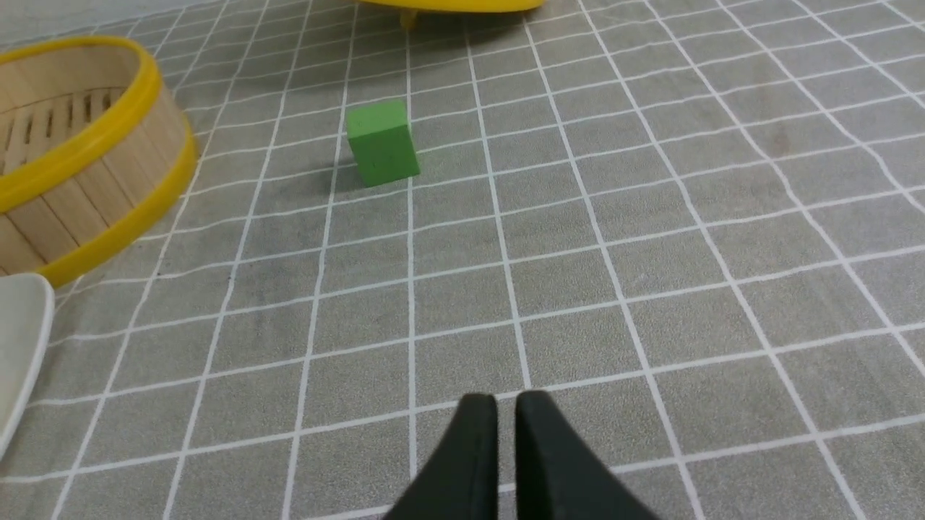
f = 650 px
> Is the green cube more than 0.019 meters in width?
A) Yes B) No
A)
